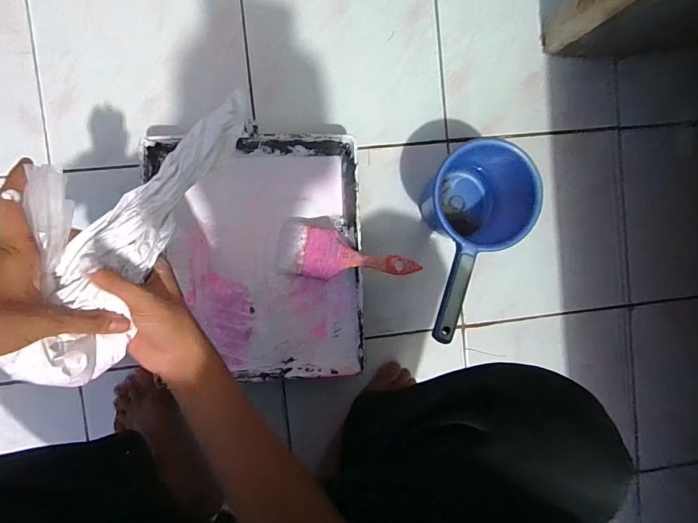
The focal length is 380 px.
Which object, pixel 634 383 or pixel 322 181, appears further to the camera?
pixel 634 383

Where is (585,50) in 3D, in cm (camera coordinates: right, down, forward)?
(36.1, -32.2, 58.4)

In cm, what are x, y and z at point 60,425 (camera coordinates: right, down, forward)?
(-42.9, 24.3, 56.1)

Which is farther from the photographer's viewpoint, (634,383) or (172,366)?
(634,383)

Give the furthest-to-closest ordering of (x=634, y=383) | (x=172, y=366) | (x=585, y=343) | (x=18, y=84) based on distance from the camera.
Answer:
(x=585, y=343) > (x=634, y=383) > (x=18, y=84) > (x=172, y=366)

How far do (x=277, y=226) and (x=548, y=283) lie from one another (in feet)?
1.48

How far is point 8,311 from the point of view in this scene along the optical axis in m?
0.26

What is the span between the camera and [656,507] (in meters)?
0.68

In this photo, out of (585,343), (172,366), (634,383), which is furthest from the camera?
(585,343)

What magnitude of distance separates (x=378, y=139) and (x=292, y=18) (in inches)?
8.67

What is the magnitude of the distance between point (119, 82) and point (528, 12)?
0.64 m

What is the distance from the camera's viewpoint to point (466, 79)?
23.94 inches

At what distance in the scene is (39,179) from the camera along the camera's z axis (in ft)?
1.00

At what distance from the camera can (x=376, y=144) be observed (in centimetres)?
59.6

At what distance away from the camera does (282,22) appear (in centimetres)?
56.6

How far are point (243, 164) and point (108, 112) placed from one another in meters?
0.21

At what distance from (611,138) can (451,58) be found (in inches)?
12.46

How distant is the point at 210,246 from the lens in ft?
1.81

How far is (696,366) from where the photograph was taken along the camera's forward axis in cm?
54.2

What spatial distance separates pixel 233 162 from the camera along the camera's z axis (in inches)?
21.59

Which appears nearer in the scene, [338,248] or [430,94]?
[338,248]

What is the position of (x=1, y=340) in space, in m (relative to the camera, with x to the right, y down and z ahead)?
(-0.241, 0.054, 0.260)

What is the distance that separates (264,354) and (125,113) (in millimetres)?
407
